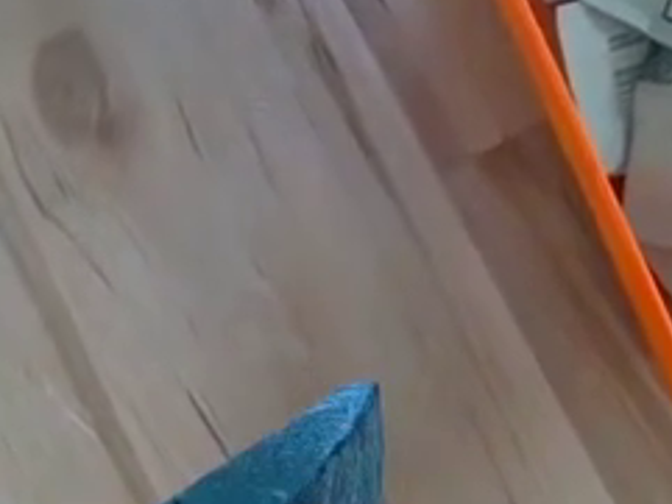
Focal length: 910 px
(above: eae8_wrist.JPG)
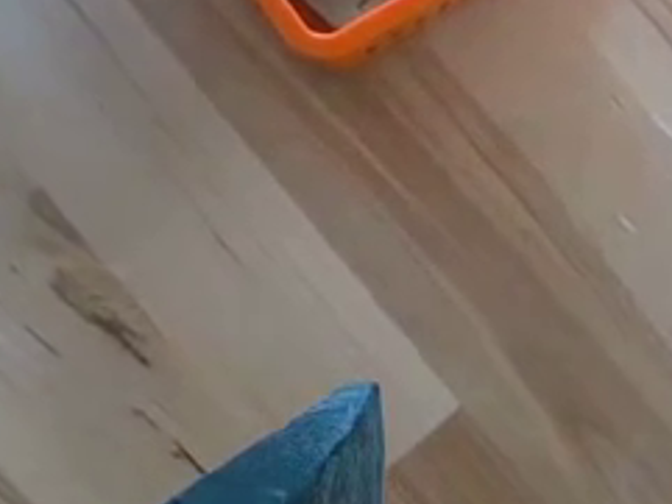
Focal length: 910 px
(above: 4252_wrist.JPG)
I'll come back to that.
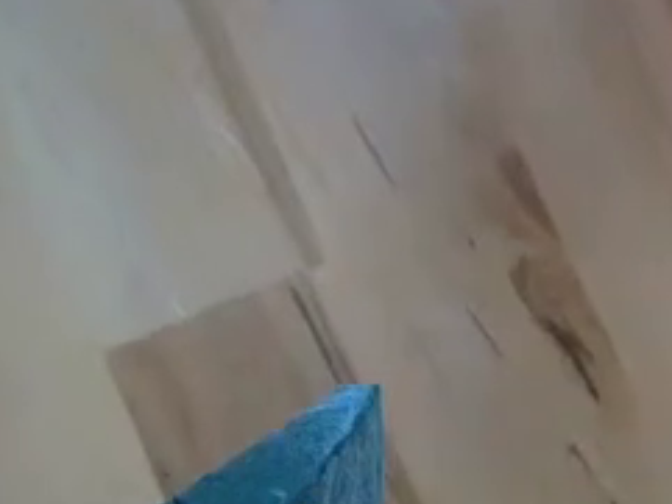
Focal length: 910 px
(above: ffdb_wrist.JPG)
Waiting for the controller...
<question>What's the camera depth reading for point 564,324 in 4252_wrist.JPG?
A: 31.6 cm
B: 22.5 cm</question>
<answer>B</answer>
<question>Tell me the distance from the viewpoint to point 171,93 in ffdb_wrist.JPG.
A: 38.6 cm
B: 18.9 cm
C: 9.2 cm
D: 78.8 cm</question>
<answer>B</answer>
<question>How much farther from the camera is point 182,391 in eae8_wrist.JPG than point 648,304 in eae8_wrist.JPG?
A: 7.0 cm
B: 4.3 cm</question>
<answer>A</answer>
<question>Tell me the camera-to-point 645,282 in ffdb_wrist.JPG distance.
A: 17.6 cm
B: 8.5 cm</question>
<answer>A</answer>
